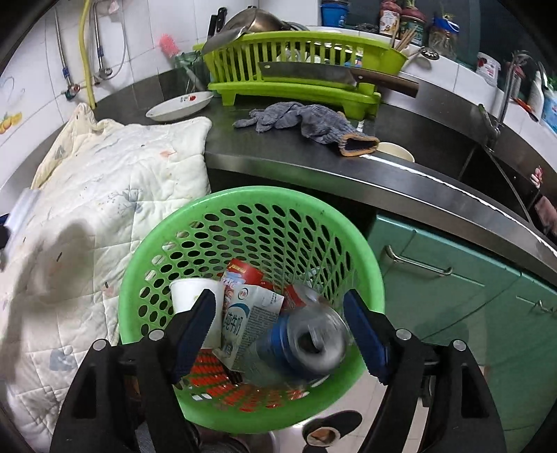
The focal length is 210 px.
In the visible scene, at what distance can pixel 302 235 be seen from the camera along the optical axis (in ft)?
0.948

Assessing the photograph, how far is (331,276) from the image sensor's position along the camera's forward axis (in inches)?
10.70

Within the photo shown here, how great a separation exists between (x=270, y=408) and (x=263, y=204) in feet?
0.770

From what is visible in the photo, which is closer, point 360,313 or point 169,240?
point 360,313

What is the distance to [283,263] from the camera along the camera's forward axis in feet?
1.154

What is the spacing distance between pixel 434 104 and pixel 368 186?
535 mm

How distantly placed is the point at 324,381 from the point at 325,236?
0.169 metres

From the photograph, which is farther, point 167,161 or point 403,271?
point 403,271

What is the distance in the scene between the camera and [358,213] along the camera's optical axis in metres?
0.288

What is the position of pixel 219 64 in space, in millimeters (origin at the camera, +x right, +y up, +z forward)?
(-130, 385, 352)

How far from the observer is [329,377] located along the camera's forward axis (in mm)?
147

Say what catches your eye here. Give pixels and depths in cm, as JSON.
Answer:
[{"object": "white plate", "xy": [179, 105], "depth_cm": 47.3}, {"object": "basket", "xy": [250, 195], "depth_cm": 27.3}, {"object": "grey glove", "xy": [306, 120], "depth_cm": 27.5}, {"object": "cream quilt", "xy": [104, 181], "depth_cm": 24.6}, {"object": "milk carton", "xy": [246, 314], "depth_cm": 23.2}, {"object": "blue drink can", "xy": [306, 342], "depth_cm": 13.3}]

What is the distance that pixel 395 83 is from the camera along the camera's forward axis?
0.804 ft

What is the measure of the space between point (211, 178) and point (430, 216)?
1.067 feet

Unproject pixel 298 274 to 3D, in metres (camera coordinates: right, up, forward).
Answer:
(0.034, -0.061, 0.351)

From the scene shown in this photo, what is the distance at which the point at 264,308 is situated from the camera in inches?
9.44

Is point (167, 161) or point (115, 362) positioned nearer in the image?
point (115, 362)

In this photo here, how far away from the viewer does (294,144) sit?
291 millimetres
